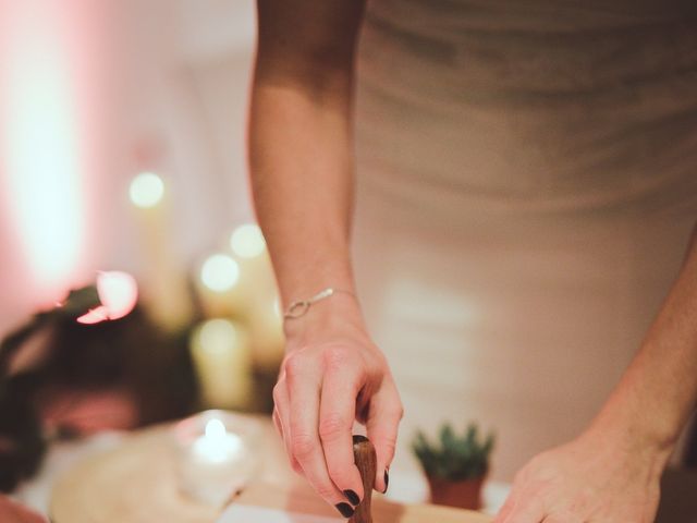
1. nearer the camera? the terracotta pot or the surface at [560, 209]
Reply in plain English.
It's the terracotta pot.
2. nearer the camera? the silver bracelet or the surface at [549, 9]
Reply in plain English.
It's the silver bracelet.
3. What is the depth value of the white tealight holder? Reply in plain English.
The depth is 94.9 centimeters.
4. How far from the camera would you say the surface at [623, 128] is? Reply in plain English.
The surface at [623, 128] sits about 101.1 centimeters away.
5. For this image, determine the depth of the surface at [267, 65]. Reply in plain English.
About 91.5 centimeters.
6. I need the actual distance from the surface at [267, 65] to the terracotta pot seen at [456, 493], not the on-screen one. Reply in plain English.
roughly 38.3 centimeters
